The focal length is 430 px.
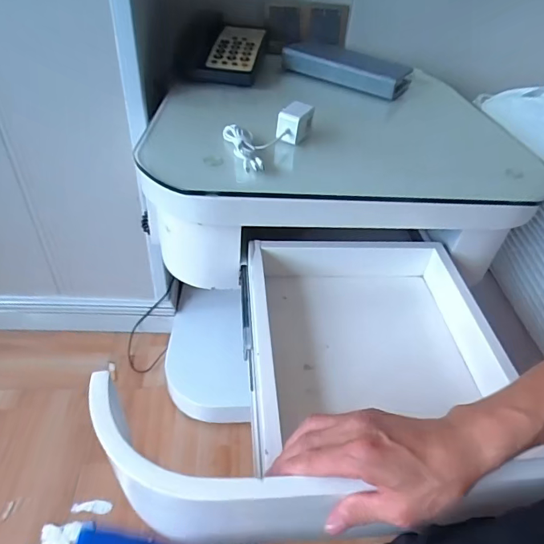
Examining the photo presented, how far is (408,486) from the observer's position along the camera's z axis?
0.298 meters

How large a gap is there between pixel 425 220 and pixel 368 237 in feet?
0.279

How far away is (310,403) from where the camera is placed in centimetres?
50.2

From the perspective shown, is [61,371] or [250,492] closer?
[250,492]

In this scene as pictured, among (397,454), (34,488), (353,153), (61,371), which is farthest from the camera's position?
(61,371)

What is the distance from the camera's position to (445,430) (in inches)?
12.75

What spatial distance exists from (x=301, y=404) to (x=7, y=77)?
28.26 inches

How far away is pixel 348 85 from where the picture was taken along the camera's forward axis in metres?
0.786

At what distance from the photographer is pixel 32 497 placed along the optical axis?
773mm

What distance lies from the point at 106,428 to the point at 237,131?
41.5 cm

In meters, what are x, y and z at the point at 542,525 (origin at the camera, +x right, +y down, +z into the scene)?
(0.190, 0.178, 0.302)

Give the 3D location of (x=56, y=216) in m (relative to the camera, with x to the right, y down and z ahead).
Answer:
(-0.452, -0.116, 0.899)

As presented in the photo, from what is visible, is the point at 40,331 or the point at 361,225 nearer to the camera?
the point at 361,225

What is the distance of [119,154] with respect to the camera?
839mm

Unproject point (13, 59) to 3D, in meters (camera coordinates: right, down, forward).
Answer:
(-0.433, -0.356, 0.718)

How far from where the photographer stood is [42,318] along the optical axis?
39.27 inches

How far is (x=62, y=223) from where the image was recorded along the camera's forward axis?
911 mm

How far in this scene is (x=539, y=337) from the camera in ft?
2.339

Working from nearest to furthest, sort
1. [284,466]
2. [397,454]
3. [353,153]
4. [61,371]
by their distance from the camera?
[397,454], [284,466], [353,153], [61,371]

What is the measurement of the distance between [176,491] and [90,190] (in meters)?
0.720

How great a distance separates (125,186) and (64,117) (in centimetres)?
16.6

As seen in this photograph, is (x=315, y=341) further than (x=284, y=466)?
Yes

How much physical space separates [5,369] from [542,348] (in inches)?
42.52
